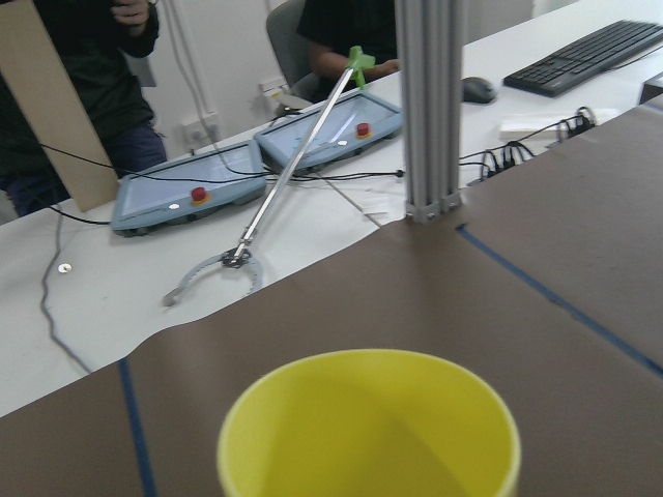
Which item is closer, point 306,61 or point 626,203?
point 626,203

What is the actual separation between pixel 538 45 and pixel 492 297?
100.6 centimetres

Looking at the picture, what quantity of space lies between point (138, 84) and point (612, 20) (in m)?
1.240

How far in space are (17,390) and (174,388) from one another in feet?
1.003

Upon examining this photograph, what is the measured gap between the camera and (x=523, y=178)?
2.091 feet

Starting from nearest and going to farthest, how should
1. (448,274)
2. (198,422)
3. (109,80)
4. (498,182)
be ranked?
(198,422), (448,274), (498,182), (109,80)

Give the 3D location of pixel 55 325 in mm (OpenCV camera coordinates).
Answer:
(-413, 111, 719)

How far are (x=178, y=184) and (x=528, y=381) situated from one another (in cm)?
72.9

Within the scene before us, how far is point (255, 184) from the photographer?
0.875 m

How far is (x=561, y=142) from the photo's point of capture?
68.8 centimetres

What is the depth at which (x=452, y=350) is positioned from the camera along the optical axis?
0.446m

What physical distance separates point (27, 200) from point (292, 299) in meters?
0.843

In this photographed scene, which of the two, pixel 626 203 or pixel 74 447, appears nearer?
pixel 74 447

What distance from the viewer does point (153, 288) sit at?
2.456 ft

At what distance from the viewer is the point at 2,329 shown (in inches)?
28.71

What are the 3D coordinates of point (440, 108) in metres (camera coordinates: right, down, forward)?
(0.118, -0.155, 0.523)

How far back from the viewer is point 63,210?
986mm

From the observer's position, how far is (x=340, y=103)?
3.587ft

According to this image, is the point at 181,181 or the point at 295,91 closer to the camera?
the point at 181,181

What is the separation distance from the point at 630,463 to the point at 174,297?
1.938ft

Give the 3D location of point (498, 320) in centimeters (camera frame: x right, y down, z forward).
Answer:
(16.0, 6.7, 46.3)

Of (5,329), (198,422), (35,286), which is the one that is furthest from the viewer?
(35,286)

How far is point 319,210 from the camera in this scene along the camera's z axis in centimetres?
83.9
